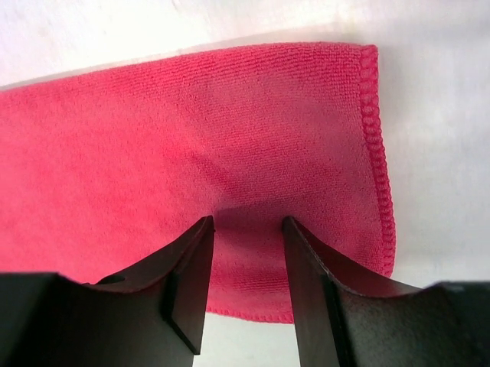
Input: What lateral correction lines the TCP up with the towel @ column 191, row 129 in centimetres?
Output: 2.6 centimetres left
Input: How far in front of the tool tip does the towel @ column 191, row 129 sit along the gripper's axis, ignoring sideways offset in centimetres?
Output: approximately 2.6 centimetres
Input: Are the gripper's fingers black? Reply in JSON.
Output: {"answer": true}
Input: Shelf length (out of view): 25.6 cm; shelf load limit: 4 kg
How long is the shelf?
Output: The shelf is 25.6 cm long.
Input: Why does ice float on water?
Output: Ice floats because it is less dense than liquid water.
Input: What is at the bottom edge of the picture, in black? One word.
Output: Gripper
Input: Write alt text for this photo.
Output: A black robot gripper reaches over a pinkish-red cloth lying on a white surface.
